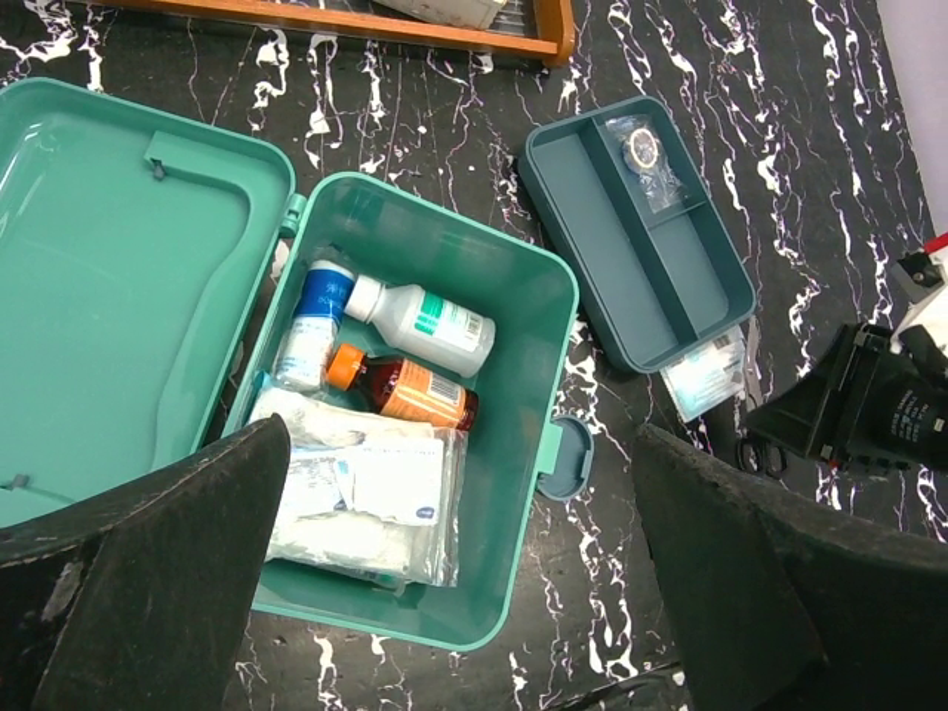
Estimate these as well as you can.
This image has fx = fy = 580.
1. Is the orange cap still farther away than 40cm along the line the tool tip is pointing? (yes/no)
no
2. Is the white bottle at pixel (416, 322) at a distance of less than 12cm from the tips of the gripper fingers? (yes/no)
no
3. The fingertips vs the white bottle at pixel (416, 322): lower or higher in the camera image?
lower
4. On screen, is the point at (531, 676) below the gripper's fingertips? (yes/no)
yes
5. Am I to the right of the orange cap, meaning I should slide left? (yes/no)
yes
